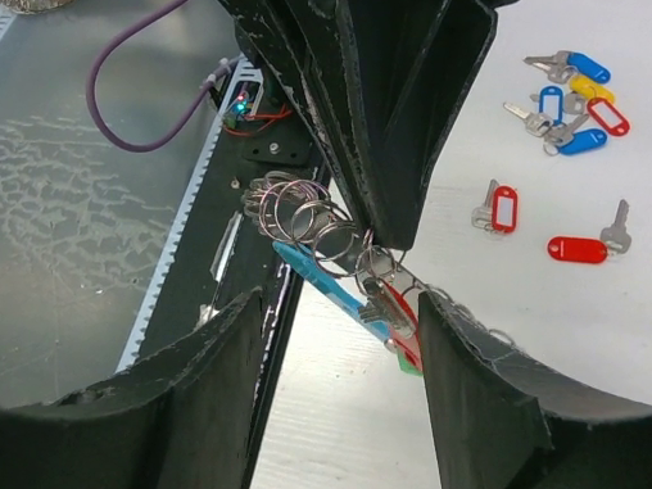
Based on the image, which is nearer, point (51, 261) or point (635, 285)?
point (635, 285)

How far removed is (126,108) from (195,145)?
10.9 centimetres

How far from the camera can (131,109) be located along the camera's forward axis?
0.571m

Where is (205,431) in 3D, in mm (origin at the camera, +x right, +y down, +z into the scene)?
(-20, 32, 86)

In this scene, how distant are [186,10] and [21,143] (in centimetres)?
25.3

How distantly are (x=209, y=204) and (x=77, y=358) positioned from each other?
181 mm

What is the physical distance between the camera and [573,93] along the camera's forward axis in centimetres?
49.2

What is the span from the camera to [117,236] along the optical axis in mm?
496

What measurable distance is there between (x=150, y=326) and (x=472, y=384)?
1.334 feet

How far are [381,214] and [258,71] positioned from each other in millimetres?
467

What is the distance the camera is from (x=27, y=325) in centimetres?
46.6

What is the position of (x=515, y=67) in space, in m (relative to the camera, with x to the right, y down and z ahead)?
(0.201, -0.188, 0.520)

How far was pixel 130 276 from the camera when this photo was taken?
47.4cm

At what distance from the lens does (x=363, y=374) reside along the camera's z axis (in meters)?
0.404

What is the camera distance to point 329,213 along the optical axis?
0.531 ft

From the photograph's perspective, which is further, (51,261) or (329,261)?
(51,261)

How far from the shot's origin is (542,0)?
21.90 inches

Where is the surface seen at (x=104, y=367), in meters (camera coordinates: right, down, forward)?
(-0.190, 0.106, 0.438)

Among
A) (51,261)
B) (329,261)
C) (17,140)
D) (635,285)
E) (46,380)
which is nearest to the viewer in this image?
(329,261)

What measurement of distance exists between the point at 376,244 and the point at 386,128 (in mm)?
37

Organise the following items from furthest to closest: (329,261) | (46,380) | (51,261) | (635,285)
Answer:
(51,261) > (46,380) > (635,285) > (329,261)

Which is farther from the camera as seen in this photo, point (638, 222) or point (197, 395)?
point (638, 222)

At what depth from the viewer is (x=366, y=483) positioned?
368 millimetres
